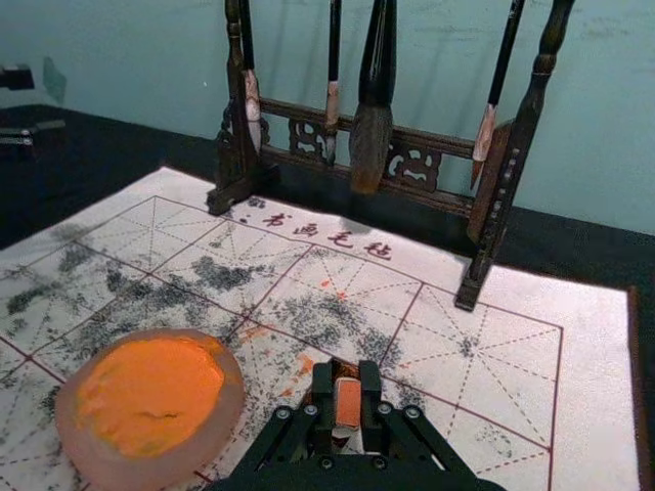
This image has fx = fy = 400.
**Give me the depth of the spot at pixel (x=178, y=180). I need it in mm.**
The camera is 464 mm from the spot at pixel (x=178, y=180).

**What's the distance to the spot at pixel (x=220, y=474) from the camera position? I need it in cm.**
I'd estimate 20.2 cm.

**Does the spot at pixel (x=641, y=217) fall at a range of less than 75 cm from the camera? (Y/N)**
Y

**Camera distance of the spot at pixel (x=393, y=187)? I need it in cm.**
It's about 33.0 cm away.

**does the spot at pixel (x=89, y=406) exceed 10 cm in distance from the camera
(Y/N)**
Y

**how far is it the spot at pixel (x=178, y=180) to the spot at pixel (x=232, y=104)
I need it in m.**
That's roughly 0.137 m.

